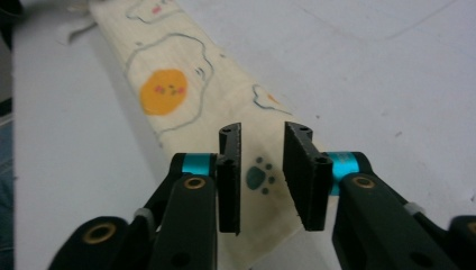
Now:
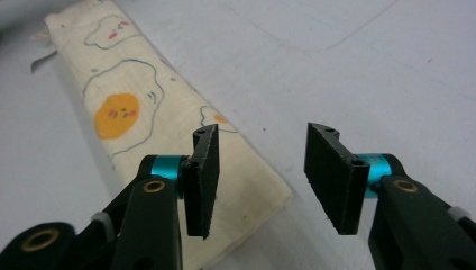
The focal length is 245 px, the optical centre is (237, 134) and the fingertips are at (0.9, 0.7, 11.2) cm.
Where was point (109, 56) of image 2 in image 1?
[154, 30]
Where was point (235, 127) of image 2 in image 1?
[288, 110]
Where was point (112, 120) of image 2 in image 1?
[159, 97]
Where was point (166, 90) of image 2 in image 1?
[216, 67]
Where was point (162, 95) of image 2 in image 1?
[211, 71]
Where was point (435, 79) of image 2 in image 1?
out of view
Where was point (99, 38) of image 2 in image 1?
[142, 12]
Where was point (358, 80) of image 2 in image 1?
[423, 73]
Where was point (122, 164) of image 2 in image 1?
[171, 143]
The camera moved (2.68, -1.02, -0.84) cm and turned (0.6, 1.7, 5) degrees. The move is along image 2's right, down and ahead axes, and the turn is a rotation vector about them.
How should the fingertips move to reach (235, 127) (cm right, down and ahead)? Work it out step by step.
In image 1: (288, 110)
Lens distortion: small
Without the rotation = (288, 110) rotated by (-0.6, -1.7, -5) degrees = (278, 109)
Disparity in x = 278 - 235 = 43 px
Pixels from centre = 278 - 237 = 41 px
Depth = (focal length * move right - pixels from centre * move ahead) / disparity = (245 * 2.68 - 41 * (-0.84)) / 43 = (656.6 - (-34.44)) / 43 = 691.04 / 43 = 16.1 cm
Right of the camera = (x - centre x) * depth / focal length = (235 - 237) * 16.1 / 245 = -0.1 cm
Down from the camera = (y - centre y) * depth / focal length = (127 - 134) * 16.1 / 245 = -0.5 cm
From the fingertips = (right, down, depth) - fingertips = (-0.1, -0.5, 16.1) - (0.9, 0.7, 11.2) = (-1.0, -1.2, 4.9) cm
Between the fingers? no
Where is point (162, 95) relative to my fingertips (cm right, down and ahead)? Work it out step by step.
In image 1: (211, 71)
Lens distortion: small
Without the rotation = (211, 71) rotated by (-0.6, -1.7, -5) degrees = (198, 76)
Disparity in x = 198 - 162 = 36 px
Pixels from centre = 198 - 237 = -39 px
Depth = (focal length * move right - pixels from centre * move ahead) / disparity = (245 * 2.68 - (-39) * (-0.84)) / 36 = (656.6 - 32.76) / 36 = 623.84 / 36 = 17.3 cm
Right of the camera = (x - centre x) * depth / focal length = (162 - 237) * 17.3 / 245 = -5.3 cm
Down from the camera = (y - centre y) * depth / focal length = (95 - 134) * 17.3 / 245 = -2.8 cm
From the fingertips = (right, down, depth) - fingertips = (-5.3, -2.8, 17.3) - (0.9, 0.7, 11.2) = (-6.2, -3.5, 6.1) cm
Between the fingers? no
